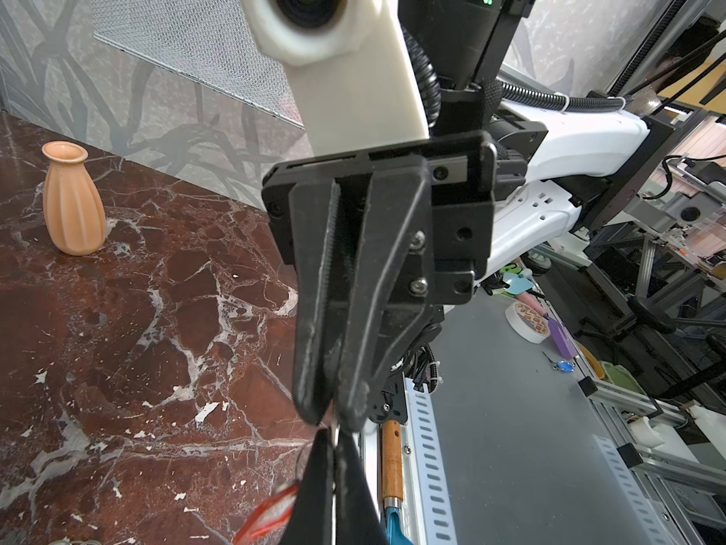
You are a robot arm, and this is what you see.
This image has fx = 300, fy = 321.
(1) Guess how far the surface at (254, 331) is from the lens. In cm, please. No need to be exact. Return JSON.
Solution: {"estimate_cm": 41}
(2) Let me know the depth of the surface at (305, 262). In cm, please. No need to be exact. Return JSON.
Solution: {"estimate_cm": 10}
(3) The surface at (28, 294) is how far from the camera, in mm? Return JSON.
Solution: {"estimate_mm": 311}
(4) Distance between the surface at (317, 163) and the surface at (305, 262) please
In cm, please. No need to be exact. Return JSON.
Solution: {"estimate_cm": 5}
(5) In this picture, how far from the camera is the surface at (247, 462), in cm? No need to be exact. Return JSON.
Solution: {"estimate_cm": 30}
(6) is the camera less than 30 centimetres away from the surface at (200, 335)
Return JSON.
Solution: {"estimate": false}
